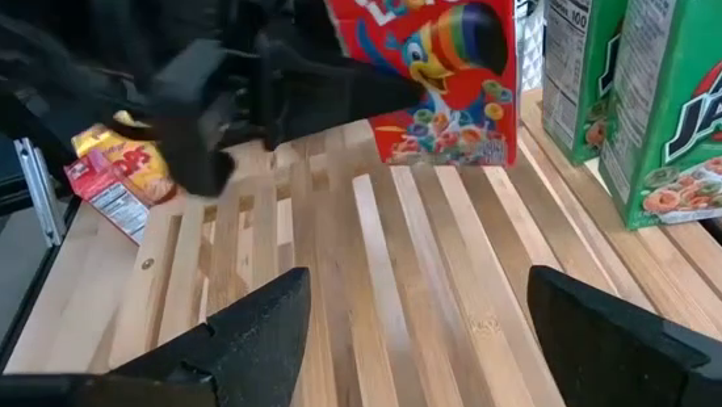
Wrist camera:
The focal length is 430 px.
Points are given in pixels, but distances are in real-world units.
> how far apart the point at [697, 194] and the point at [637, 218]
Round it. Tell me briefly.
That's roughly 1 inch.
> Where along the depth axis is the point at [385, 223], counting from the camera? Round it. Tell me briefly.
Somewhere near 10 inches.
> i need the depth for the point at [361, 137]
Round it. Tell me briefly.
It's roughly 12 inches from the lens.
> i need the depth for the point at [697, 194]
Round it. Tell me briefly.
Looks like 7 inches.
> Range to the point at [637, 218]? Round it. Tell me briefly.
Approximately 8 inches.
> Give me the depth of the point at [141, 198]. Round it. Tell me briefly.
That's 20 inches.
